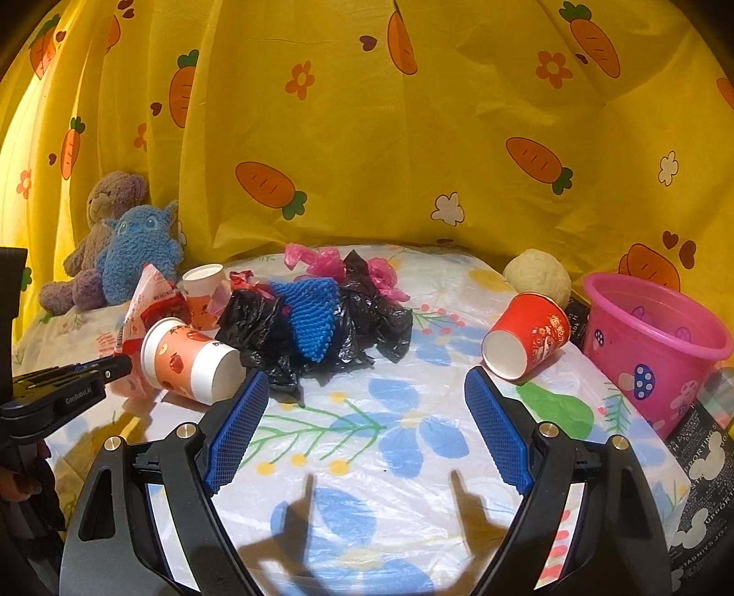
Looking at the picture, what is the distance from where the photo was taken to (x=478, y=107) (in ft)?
1.439

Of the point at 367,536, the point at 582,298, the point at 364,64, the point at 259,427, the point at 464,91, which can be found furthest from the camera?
the point at 582,298

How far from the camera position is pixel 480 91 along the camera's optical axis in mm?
420

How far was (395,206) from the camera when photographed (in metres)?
0.474

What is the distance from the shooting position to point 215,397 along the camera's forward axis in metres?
0.191

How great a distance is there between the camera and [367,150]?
422 millimetres

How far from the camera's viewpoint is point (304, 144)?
0.465 metres

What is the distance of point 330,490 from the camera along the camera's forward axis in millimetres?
150

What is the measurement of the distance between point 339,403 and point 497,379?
14.7 cm

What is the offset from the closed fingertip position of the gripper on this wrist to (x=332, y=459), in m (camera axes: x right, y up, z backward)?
(-0.024, -0.073, -0.044)

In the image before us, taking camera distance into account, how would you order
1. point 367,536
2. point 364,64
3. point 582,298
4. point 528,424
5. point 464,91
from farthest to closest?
point 582,298 → point 464,91 → point 364,64 → point 367,536 → point 528,424

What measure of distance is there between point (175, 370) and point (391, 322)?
21.3 cm

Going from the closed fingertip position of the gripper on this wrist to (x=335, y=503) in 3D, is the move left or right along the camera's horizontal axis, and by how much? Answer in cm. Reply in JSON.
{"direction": "left", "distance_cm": 1.9}

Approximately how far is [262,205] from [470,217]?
1.345 feet

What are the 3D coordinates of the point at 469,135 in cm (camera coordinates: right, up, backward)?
(20.2, 31.8, -45.1)

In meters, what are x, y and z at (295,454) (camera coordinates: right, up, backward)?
(-0.049, -0.109, -0.176)

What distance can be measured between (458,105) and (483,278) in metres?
0.342

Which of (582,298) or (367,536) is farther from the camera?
(582,298)

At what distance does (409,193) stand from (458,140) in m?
0.145

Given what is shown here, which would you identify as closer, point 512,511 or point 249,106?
point 512,511

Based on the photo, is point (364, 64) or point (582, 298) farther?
point (582, 298)

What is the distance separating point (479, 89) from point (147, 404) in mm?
720

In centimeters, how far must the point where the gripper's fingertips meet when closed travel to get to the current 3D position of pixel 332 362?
12.6

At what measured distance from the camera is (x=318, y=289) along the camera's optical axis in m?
0.231

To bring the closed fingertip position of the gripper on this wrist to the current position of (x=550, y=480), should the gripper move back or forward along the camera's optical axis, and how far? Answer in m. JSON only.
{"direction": "back", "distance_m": 0.081}

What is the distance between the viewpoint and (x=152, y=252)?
0.417 meters

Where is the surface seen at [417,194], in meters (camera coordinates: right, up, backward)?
(0.088, 0.178, -0.447)
